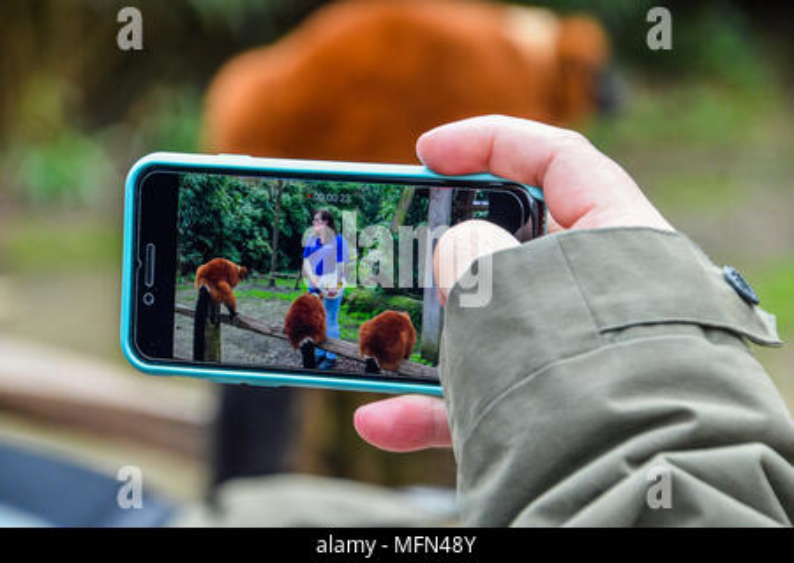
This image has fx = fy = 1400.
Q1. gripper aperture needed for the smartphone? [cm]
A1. 7.0

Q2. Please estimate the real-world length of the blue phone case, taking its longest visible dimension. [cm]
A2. 13.4

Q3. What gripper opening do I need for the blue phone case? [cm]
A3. 7.3

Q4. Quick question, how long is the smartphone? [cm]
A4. 13.4

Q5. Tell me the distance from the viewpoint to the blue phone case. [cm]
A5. 44.1

